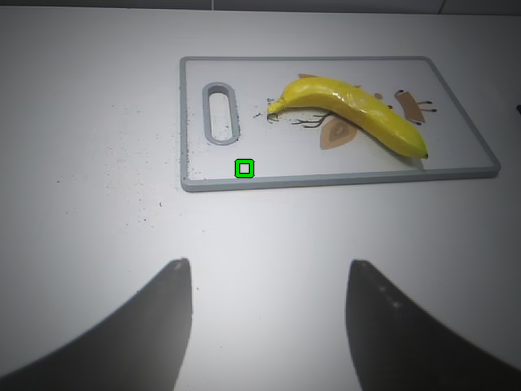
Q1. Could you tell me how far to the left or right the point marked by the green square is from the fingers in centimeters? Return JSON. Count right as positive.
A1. {"right_cm": -2.4}

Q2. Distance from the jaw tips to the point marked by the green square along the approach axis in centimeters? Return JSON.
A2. {"result_cm": 31.4}

